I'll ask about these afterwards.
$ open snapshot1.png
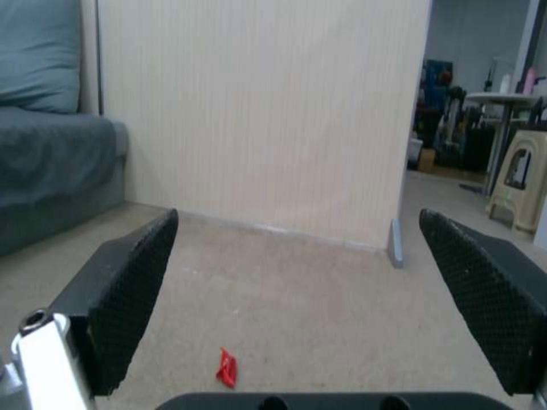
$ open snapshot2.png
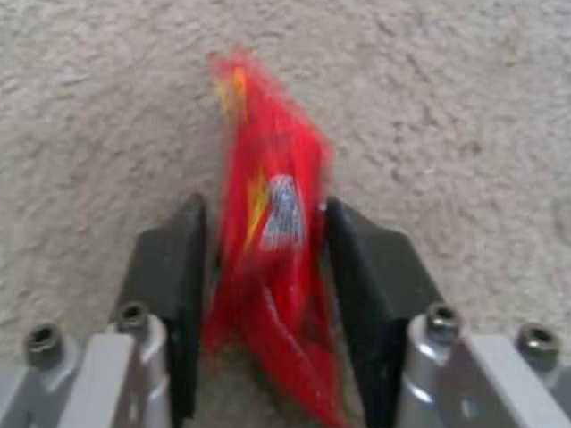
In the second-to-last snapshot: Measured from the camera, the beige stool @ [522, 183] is 1.71m away.
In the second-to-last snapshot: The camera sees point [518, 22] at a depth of 5.04m.
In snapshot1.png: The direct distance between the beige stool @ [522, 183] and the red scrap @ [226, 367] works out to 2.06m.
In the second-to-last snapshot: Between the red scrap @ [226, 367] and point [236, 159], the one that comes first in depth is the red scrap @ [226, 367].
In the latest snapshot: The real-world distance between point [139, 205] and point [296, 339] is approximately 0.06m.
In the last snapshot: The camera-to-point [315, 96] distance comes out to 0.16m.
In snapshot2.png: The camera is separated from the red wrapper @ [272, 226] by 0.12m.
